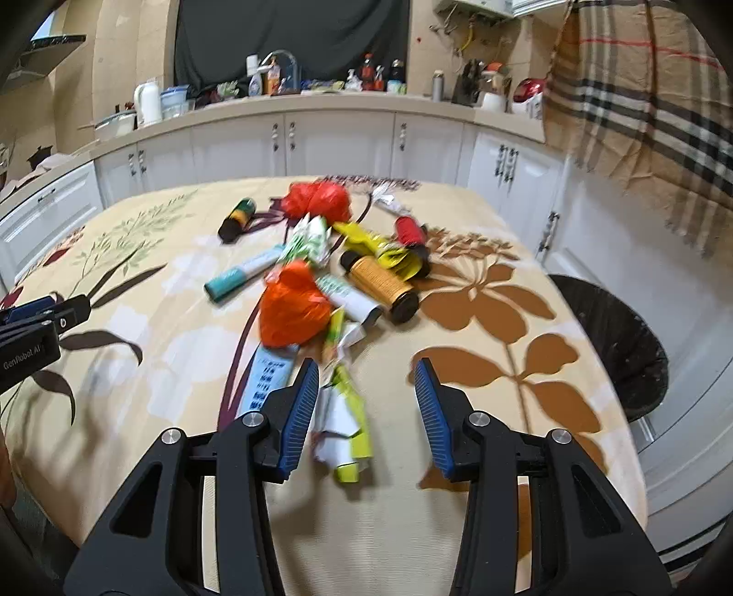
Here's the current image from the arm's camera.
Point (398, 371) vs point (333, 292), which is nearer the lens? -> Point (398, 371).
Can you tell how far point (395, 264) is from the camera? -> About 7.9 inches.
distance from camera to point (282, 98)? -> About 33.7 inches.
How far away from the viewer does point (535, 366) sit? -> About 6.0 inches.
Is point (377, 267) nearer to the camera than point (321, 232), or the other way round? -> Point (377, 267).
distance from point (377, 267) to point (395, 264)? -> About 0.6 inches.
